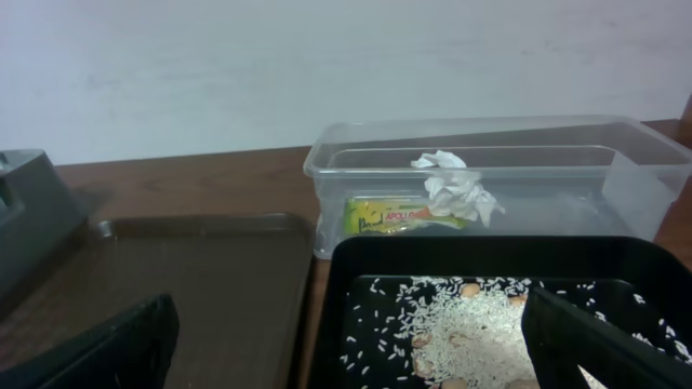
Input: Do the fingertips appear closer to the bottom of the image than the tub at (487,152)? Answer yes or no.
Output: yes
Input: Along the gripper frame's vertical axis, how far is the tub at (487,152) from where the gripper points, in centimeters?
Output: down 4.7
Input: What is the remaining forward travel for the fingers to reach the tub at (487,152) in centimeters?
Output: 29.3
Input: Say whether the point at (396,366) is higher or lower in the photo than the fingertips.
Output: lower
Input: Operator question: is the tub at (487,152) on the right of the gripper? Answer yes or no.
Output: yes
